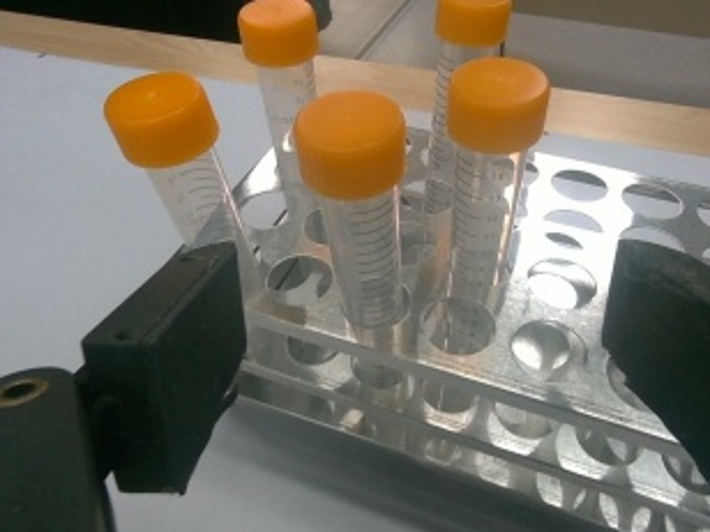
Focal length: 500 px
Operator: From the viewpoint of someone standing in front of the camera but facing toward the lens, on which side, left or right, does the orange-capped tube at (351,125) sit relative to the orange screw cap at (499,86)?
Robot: right
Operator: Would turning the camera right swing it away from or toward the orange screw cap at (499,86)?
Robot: toward
